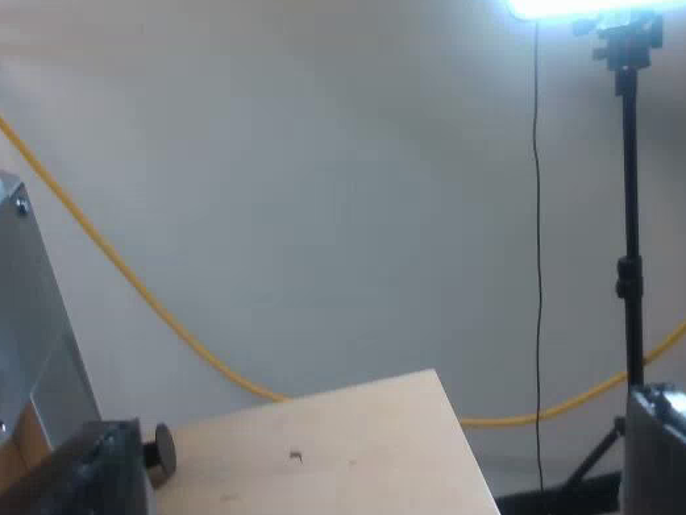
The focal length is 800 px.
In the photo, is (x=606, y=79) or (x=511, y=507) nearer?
(x=606, y=79)

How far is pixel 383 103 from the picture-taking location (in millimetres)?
1253

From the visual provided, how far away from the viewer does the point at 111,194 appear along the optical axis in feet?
4.04

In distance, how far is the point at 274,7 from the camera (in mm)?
1187

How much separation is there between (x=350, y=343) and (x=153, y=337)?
32.5 cm

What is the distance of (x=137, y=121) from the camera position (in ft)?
3.96

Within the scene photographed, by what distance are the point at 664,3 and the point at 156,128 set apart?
71.5 cm

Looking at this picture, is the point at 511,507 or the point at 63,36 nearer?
the point at 63,36

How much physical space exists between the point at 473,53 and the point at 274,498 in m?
0.81

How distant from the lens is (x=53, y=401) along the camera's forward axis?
52.3 centimetres

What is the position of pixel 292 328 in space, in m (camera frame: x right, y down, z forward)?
(-0.084, 0.119, 1.341)

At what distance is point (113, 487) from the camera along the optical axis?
0.316ft

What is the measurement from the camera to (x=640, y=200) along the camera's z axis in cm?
138.0

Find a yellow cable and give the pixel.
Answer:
[141, 289]

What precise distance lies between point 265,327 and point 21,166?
17.29 inches

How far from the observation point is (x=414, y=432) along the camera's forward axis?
750 millimetres

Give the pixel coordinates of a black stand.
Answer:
(630, 214)

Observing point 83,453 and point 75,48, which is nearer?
point 83,453

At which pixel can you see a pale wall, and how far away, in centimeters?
[332, 148], 126.3 centimeters

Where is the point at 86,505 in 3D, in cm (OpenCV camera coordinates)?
(-2.8, 2.7, 8.9)
